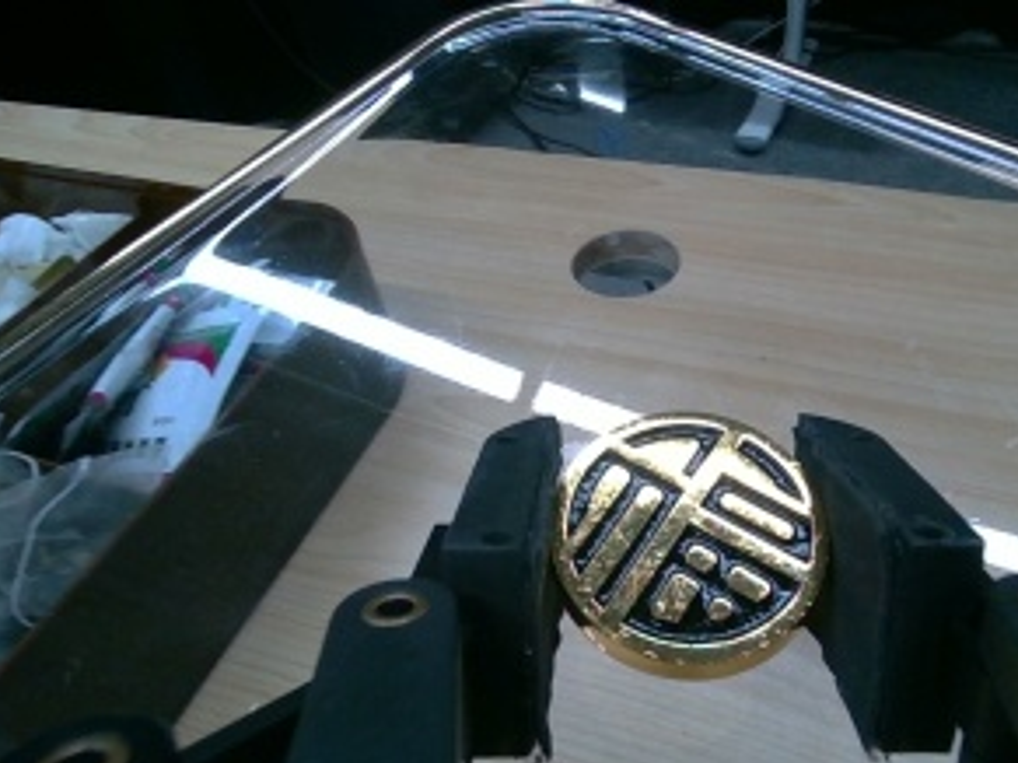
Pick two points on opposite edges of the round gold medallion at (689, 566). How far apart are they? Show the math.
Physical span ≈ 3.1 cm
Endpoints: (689, 414), (689, 677)
Apparent span = 677 - 414 = 263 px
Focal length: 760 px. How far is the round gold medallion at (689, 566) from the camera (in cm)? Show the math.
Distance from the camera = focal length * physical span / apparent span = 760 * 3.1 / 263 = 9.0 cm
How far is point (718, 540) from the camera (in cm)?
8.8
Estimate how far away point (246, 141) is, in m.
0.46
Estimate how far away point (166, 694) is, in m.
0.22
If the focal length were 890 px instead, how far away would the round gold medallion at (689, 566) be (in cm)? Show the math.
Distance from the camera = focal length * physical span / apparent span = 890 * 3.1 / 263 = 10.5 cm
